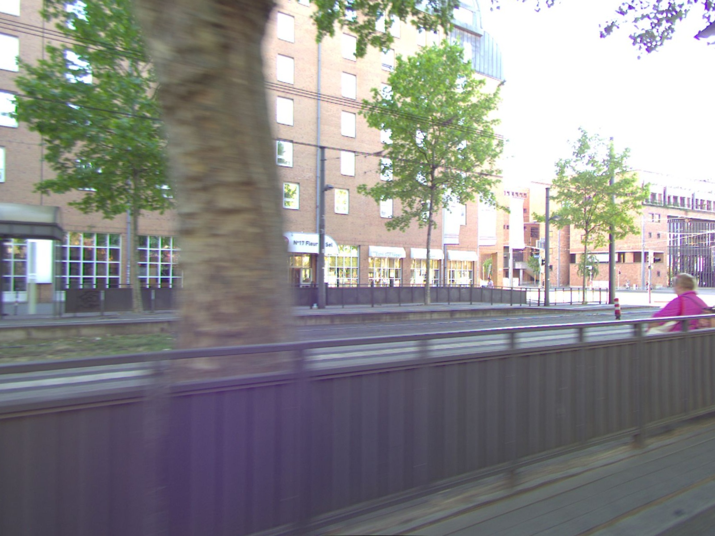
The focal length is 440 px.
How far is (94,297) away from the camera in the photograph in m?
14.4

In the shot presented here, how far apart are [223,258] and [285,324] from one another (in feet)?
2.03

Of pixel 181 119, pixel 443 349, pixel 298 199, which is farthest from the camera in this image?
pixel 298 199

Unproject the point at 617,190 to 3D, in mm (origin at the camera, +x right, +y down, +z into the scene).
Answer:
(13895, -3978, 22917)

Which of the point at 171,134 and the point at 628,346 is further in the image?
the point at 628,346

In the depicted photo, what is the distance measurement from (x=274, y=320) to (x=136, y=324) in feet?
34.6

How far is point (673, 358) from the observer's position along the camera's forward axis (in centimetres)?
371

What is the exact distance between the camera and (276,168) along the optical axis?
3.06 metres

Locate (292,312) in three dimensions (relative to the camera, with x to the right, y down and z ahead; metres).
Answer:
(-0.47, 0.32, 3.23)

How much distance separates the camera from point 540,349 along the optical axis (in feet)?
24.0

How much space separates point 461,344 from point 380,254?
2672cm

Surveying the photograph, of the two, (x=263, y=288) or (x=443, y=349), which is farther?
(x=443, y=349)

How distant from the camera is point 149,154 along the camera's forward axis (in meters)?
13.7

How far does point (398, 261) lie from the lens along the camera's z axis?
35046 mm

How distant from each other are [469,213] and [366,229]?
1076 centimetres

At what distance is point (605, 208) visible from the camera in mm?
25740

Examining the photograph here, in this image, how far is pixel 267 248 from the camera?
118 inches

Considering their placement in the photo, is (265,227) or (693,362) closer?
(265,227)

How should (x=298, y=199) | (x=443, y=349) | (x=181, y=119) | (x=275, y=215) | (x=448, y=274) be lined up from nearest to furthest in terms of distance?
(x=181, y=119) < (x=275, y=215) < (x=443, y=349) < (x=298, y=199) < (x=448, y=274)

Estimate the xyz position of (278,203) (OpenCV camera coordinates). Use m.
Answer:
(-0.53, -0.42, 3.00)

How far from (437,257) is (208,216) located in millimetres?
34837

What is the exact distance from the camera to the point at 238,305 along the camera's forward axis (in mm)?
2834

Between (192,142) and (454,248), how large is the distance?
36013 millimetres
